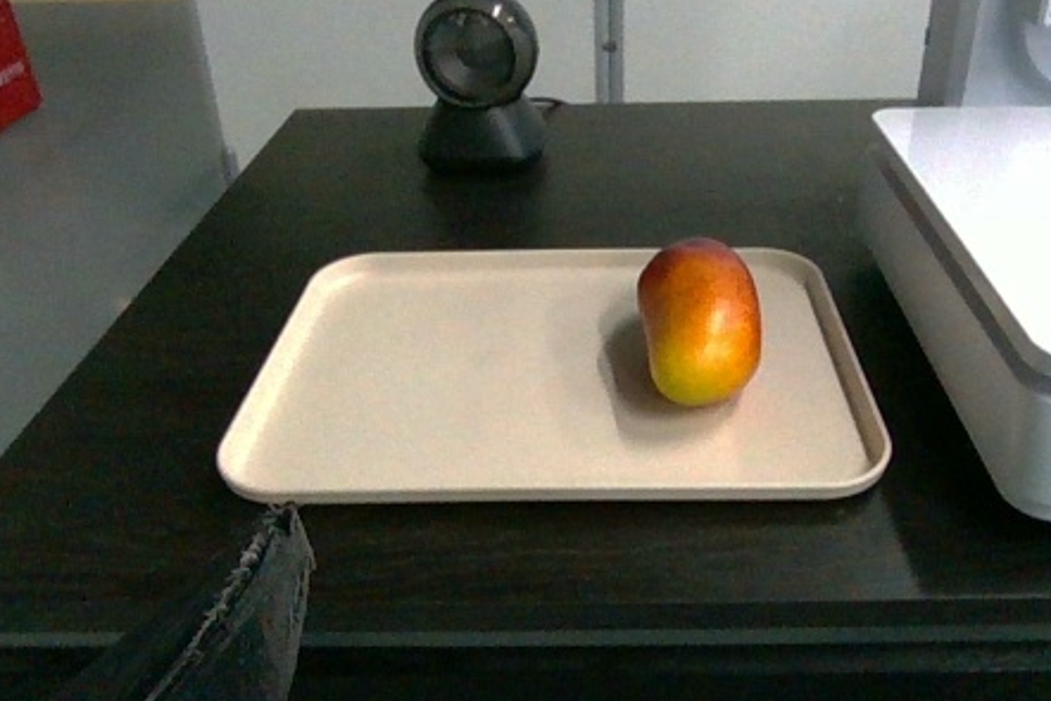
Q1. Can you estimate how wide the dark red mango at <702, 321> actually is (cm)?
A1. Best guess: 5.8 cm.

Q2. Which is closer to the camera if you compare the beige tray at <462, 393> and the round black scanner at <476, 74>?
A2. It's the beige tray.

